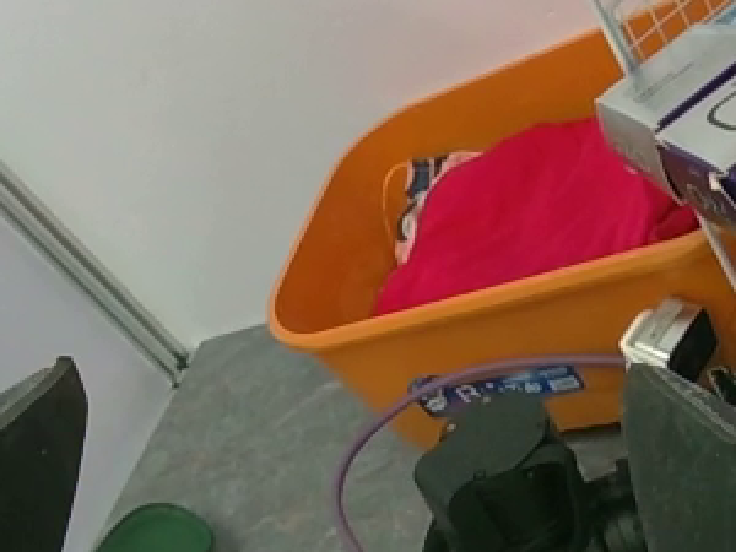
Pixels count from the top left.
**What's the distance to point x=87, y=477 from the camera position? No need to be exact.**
1.04 metres.

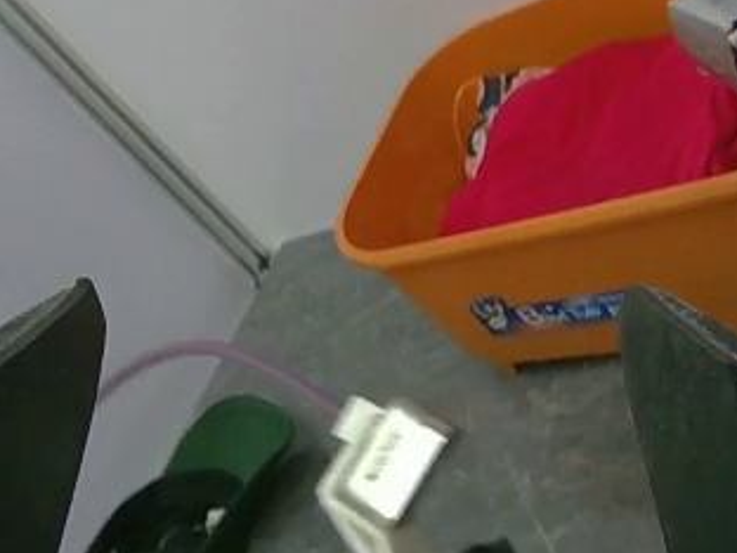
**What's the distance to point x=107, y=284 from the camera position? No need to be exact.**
1.03 metres.

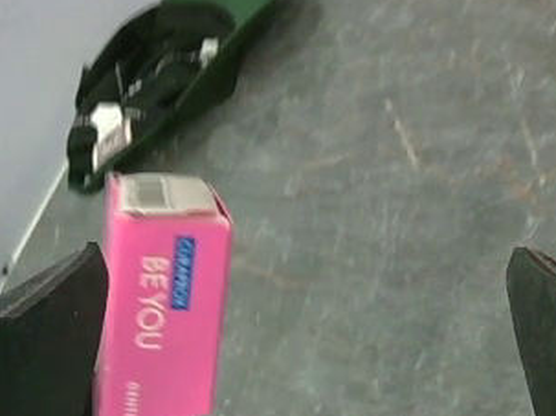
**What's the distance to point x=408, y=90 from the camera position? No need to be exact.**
0.51 metres.

